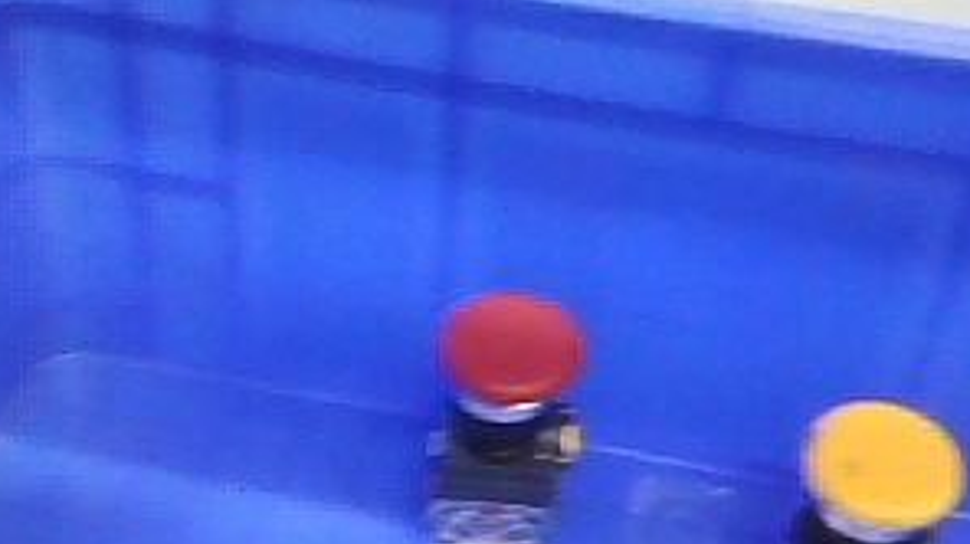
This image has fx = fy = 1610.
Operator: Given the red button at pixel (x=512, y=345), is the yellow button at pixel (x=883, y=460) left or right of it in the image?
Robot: Right
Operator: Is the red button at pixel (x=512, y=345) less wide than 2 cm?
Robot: No
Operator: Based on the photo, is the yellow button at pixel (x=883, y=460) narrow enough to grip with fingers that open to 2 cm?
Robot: No
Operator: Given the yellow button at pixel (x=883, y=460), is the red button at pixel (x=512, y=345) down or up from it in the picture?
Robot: Up
